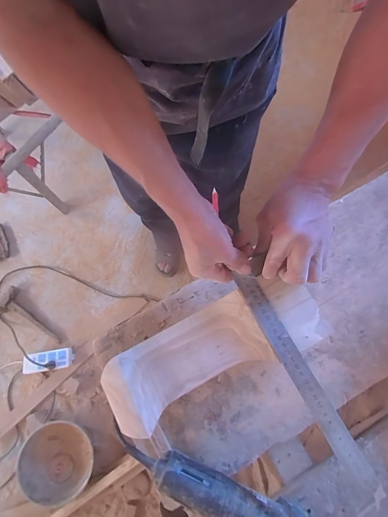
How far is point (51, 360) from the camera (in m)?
1.07
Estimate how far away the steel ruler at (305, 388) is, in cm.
33.9
